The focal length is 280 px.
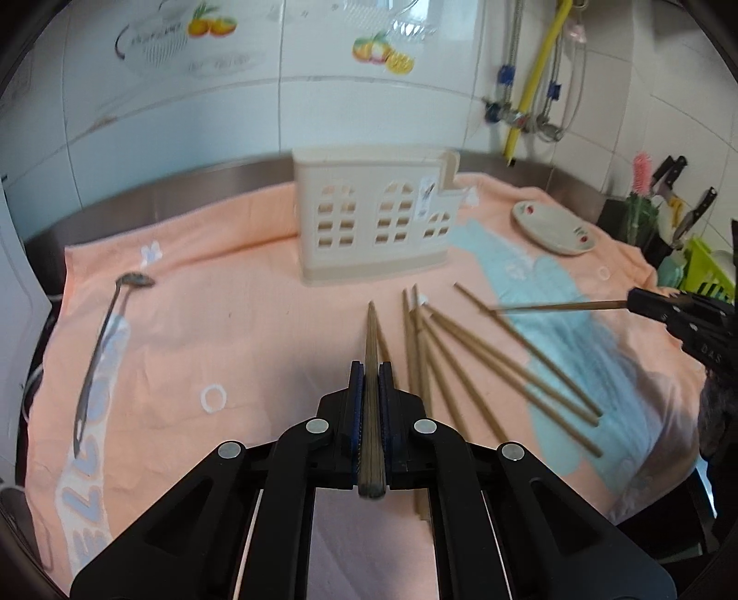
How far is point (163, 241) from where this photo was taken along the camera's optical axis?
0.311 meters

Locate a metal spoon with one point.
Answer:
(99, 351)

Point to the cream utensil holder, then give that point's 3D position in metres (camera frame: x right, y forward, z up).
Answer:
(374, 221), at (0.003, 0.284, 0.079)

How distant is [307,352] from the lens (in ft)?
0.817

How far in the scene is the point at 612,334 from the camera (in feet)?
0.960

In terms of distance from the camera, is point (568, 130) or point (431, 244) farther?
point (568, 130)

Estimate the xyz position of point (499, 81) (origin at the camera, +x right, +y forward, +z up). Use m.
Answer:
(0.233, 0.365, 0.394)

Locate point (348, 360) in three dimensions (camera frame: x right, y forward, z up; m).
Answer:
(-0.021, 0.248, -0.055)

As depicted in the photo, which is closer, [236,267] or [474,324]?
[474,324]

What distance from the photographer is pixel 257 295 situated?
296mm

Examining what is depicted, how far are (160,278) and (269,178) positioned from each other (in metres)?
0.197

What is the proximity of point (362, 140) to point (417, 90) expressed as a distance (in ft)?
0.413

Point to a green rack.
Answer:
(706, 273)

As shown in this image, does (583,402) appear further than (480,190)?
No

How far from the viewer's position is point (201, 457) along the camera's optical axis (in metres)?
0.161

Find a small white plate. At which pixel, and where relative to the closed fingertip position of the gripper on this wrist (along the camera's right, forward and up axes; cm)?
[553,225], offset (38.4, 36.6, 18.7)

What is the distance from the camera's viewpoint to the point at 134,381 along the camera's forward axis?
0.616ft

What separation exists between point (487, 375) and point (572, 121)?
0.666 metres

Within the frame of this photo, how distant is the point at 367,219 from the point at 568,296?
31.1 centimetres

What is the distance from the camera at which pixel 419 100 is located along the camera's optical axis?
0.369m

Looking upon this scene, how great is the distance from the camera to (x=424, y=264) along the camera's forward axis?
0.355 meters

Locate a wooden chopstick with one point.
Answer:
[371, 351]

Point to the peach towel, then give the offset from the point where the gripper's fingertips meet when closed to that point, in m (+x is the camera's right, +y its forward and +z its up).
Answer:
[231,322], offset (-0.142, 0.132, 0.010)
